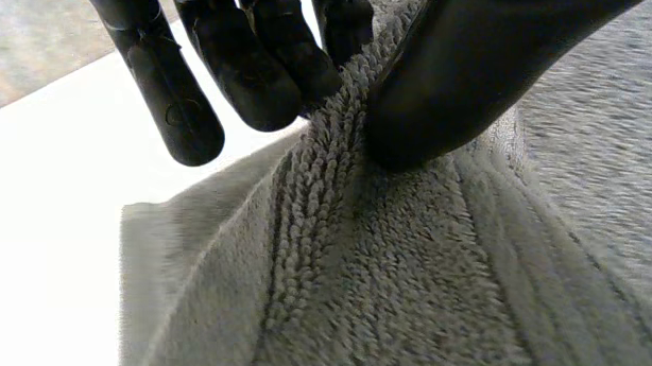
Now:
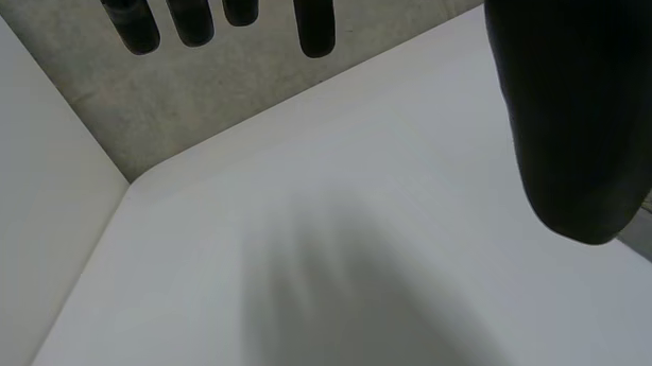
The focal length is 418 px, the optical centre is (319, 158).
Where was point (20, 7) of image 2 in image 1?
out of view
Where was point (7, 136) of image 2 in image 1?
out of view
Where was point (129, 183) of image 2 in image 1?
out of view
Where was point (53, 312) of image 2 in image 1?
out of view
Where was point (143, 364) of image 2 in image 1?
out of view
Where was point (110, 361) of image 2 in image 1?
out of view
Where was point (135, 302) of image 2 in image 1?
out of view
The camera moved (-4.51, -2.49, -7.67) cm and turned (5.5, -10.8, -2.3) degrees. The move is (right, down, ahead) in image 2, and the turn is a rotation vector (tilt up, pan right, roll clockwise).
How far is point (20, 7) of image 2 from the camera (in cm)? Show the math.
Same point in image 1: out of view, so can't triangulate
Depth: about 53.6 cm
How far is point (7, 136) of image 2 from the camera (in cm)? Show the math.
Same point in image 1: out of view, so can't triangulate
Depth: about 43.8 cm
